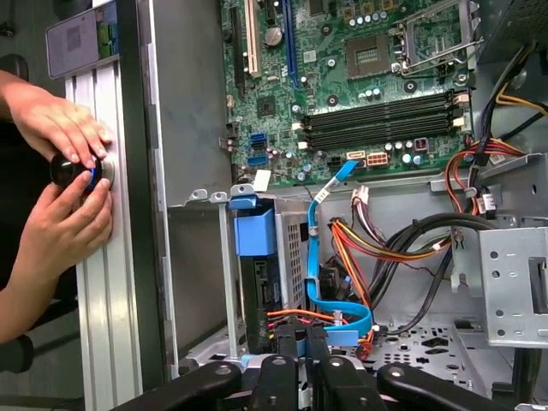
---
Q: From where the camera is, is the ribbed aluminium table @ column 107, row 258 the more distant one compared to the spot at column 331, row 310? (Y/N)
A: Y
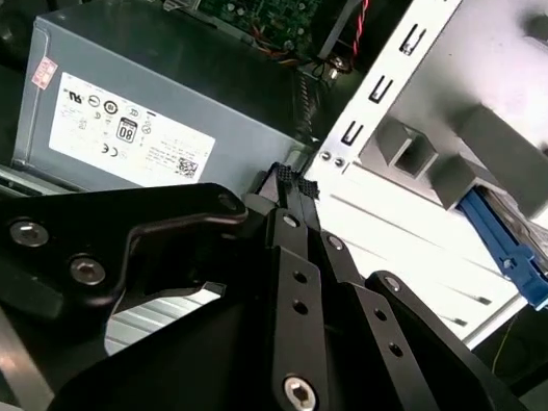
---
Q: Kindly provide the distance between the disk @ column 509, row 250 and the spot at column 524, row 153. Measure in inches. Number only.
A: 2.6
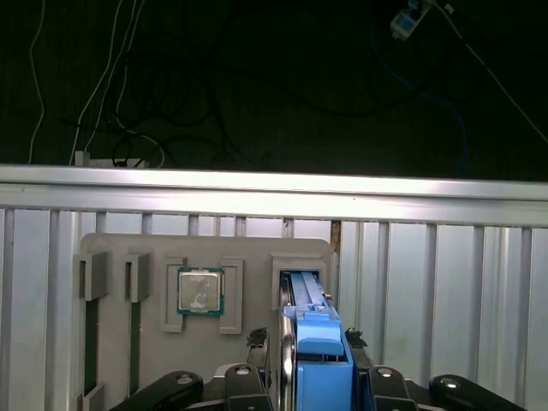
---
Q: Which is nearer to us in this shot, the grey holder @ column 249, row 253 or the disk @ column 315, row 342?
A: disk
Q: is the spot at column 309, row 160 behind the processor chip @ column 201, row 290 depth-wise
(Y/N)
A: Y
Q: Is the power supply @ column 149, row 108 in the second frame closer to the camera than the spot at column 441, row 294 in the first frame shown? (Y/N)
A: Y
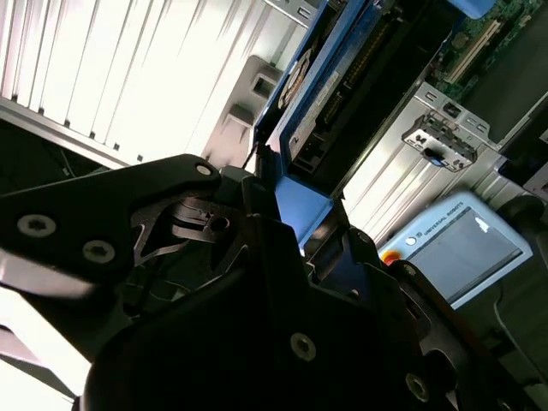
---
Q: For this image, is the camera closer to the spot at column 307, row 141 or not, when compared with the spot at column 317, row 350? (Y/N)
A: N
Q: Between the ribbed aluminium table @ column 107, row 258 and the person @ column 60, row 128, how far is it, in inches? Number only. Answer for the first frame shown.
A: 7.2
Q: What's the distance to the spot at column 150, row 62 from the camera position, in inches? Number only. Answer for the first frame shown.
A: 9.5
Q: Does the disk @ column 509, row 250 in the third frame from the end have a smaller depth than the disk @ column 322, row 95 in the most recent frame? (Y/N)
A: N
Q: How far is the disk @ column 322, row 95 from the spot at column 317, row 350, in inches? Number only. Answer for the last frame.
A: 3.8
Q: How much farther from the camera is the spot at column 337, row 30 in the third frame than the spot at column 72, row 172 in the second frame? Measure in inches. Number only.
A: 34.6
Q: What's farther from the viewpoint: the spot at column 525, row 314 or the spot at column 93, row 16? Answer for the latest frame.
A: spot at column 525, row 314
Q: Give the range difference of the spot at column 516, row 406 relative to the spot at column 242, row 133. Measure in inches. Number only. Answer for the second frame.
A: -4.6
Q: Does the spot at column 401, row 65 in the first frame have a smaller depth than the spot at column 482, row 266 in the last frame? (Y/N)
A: Y
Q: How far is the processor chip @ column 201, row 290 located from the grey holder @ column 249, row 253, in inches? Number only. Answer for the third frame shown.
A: 1.8
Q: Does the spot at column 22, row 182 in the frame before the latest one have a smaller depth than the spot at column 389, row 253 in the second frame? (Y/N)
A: Y
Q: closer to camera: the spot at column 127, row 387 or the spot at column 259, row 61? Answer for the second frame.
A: spot at column 127, row 387
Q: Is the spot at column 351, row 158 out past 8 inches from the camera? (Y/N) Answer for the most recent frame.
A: N
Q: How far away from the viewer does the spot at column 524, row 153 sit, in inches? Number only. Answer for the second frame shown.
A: 10.8
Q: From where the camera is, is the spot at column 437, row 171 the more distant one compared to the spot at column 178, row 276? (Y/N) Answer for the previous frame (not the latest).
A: Y
